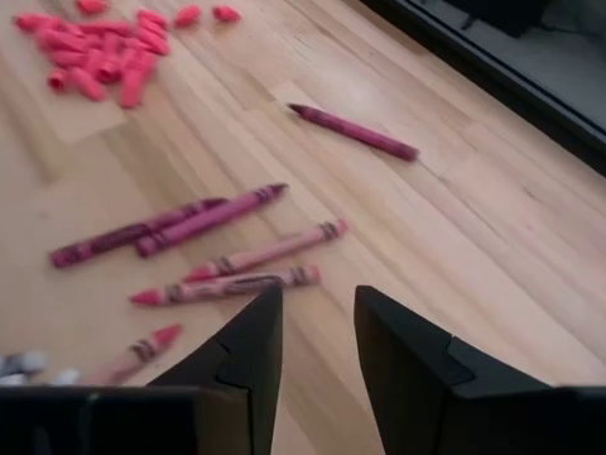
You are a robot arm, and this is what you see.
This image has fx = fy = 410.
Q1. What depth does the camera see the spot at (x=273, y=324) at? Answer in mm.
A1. 80

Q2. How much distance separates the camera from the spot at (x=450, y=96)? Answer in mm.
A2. 322

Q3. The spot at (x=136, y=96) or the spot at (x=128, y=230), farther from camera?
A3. spot at (x=136, y=96)

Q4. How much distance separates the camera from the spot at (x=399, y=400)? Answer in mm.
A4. 78

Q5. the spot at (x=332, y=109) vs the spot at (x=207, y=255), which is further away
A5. spot at (x=332, y=109)

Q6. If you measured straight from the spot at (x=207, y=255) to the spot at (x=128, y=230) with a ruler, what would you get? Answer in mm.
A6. 42

